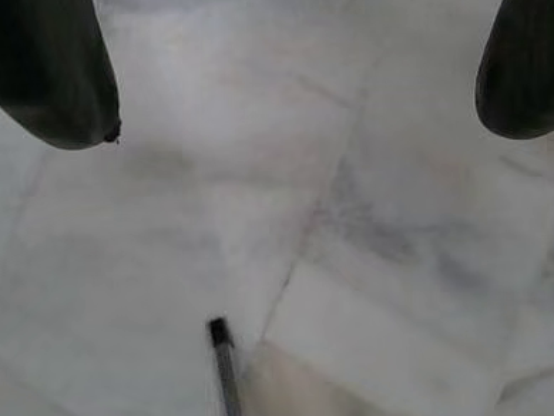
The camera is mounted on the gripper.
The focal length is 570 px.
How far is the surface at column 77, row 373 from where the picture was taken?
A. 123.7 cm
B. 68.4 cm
B. 68.4 cm

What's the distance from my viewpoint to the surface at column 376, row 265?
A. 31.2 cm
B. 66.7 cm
B. 66.7 cm

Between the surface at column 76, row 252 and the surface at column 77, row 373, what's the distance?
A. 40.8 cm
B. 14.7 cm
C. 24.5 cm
B. 14.7 cm

